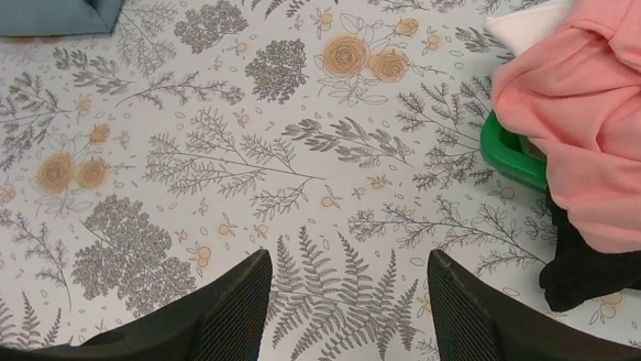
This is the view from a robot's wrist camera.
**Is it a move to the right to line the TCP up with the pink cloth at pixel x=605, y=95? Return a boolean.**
true

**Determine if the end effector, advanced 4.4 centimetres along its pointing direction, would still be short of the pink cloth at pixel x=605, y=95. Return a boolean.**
true

